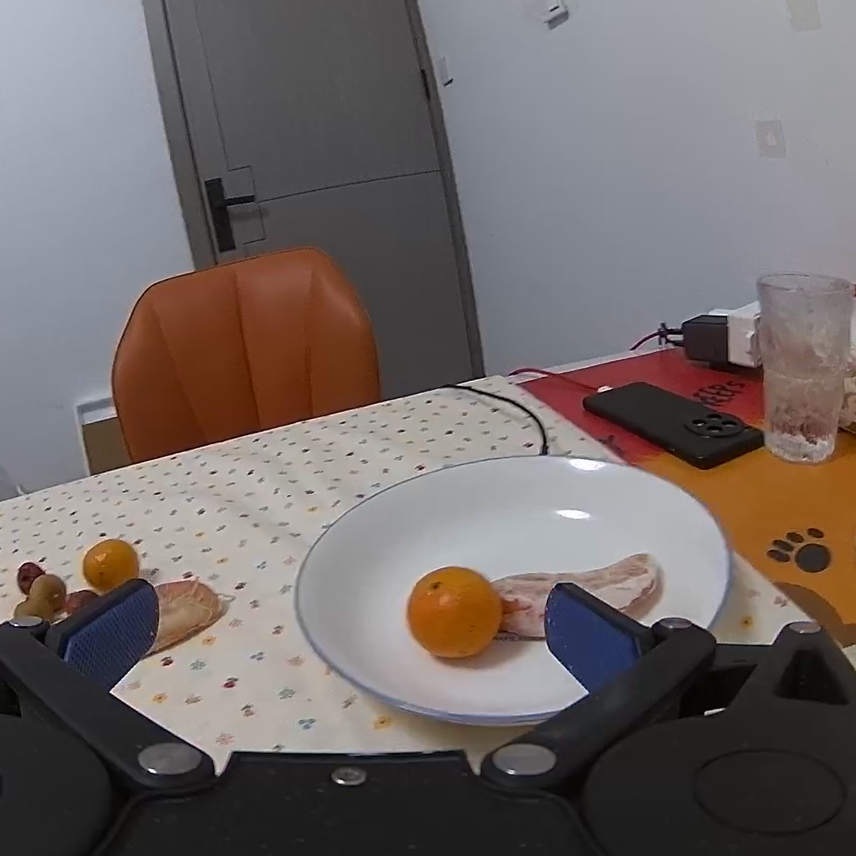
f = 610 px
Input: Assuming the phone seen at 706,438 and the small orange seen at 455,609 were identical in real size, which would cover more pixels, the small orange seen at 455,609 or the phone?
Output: The small orange.
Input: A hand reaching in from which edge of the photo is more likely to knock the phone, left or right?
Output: Right.
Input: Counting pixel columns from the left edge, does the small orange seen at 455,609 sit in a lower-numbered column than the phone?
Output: Yes.
